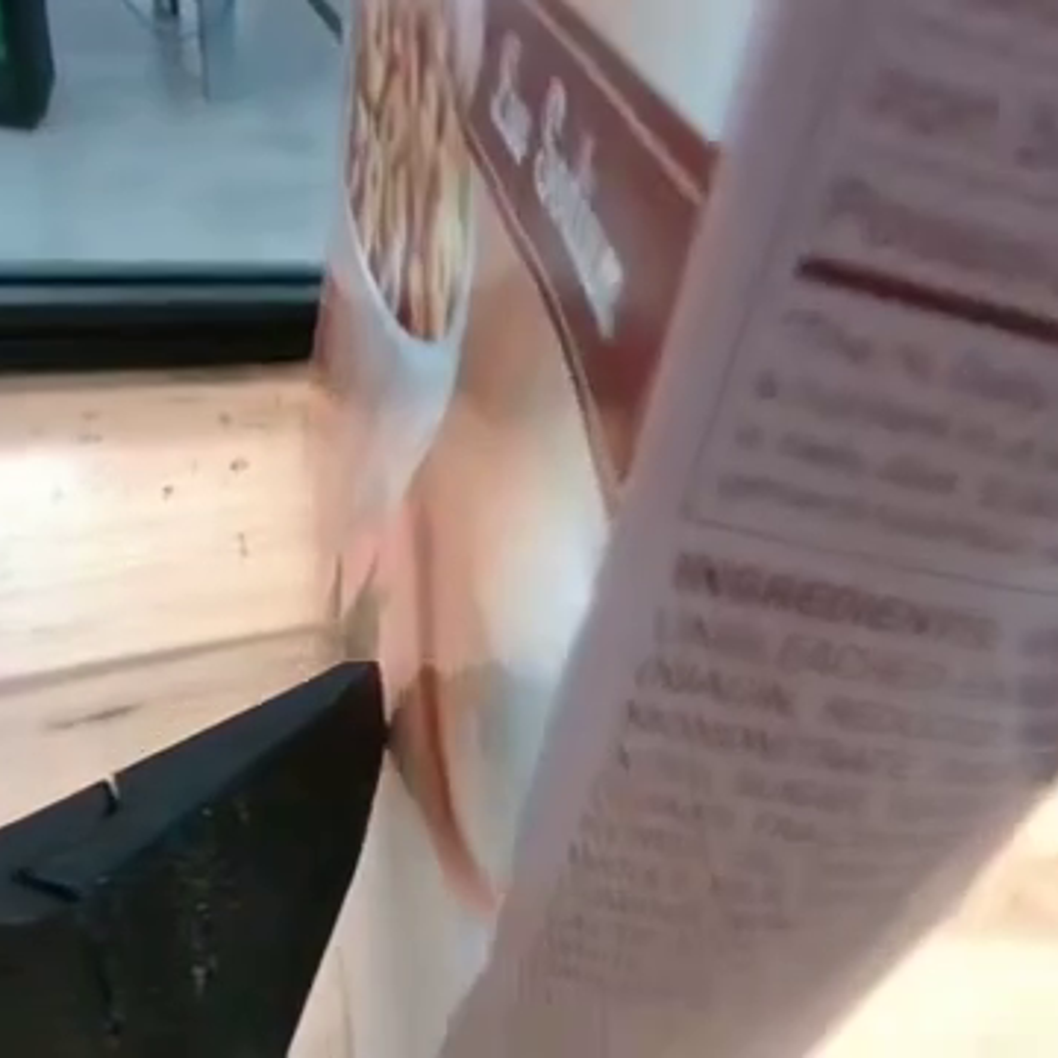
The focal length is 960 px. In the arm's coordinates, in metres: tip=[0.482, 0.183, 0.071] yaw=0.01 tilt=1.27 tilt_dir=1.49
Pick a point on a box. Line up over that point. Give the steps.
Box: pixel (874, 530)
Where the gripper would land: (581, 1000)
Error right in the picture ≈ -0.009 m, ignoring height (the point only appears right of the landing spot because of the viewpoint)
Error up in the picture ≈ -0.027 m, ignoring height (the point only appears above the landing spot because of the viewpoint)
Picture right, in the arm's axes = (cos(yaw), sin(yaw)) = (cos(0.01), sin(0.01)) = (1.000, 0.010)
Picture up, in the arm's axes = (-sin(yaw), cos(yaw)) = (-0.010, 1.000)
Move = error right × picture right + error up × picture up = -0.009 × (1.000, 0.010) + (-0.027) × (-0.010, 1.000) = (-0.009, -0.027) m
Target = tip + move = (0.482, 0.183) + (-0.009, -0.027) = (0.473, 0.156) m
Distance to move = √((-0.009)² + (-0.027)²) = 0.028 m
Lined up already (within 0.02 m)? 0.028 ≥ 0.02, so no
